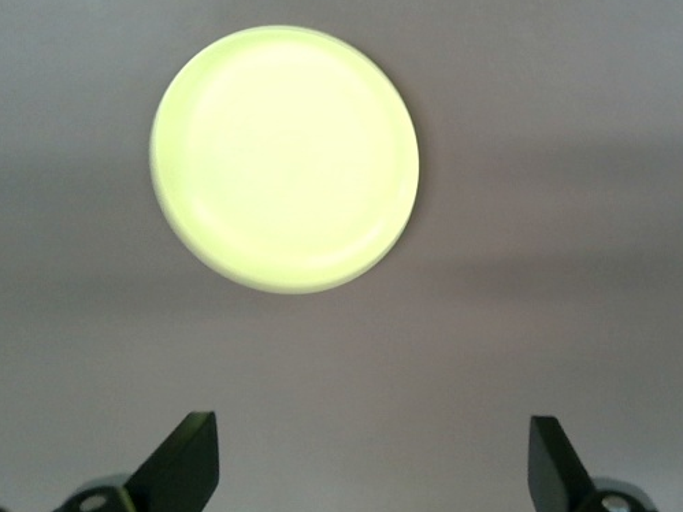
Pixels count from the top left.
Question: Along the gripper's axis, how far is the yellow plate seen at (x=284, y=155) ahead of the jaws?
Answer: 23 centimetres

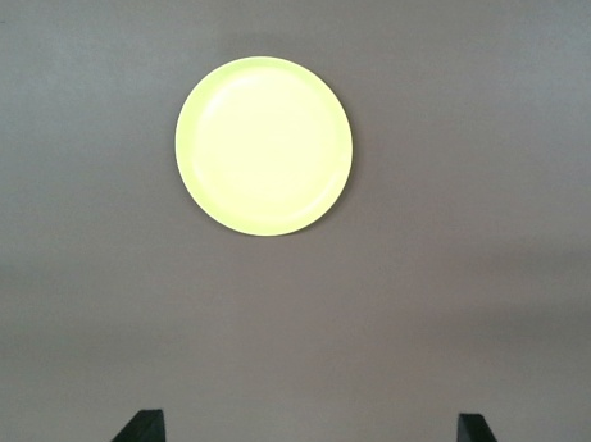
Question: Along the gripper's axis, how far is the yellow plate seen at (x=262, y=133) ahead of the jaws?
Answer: 39 centimetres

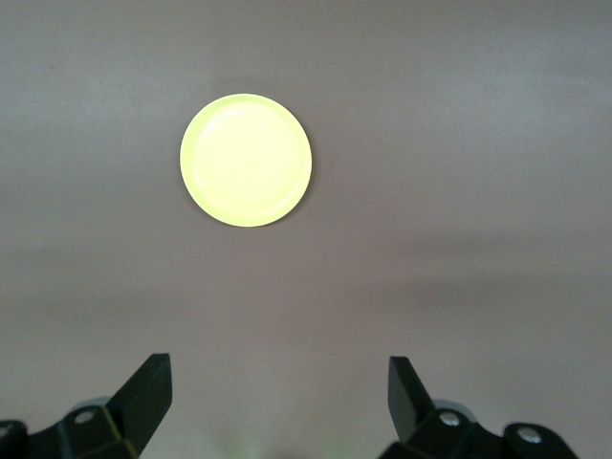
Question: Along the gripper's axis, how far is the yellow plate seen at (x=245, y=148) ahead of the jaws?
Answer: 39 centimetres

